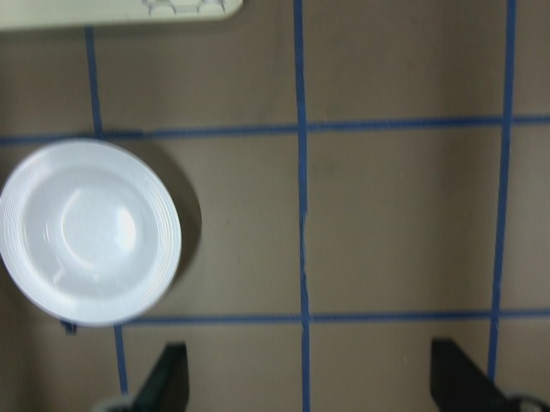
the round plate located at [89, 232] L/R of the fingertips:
Left
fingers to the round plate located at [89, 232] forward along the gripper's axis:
33 cm
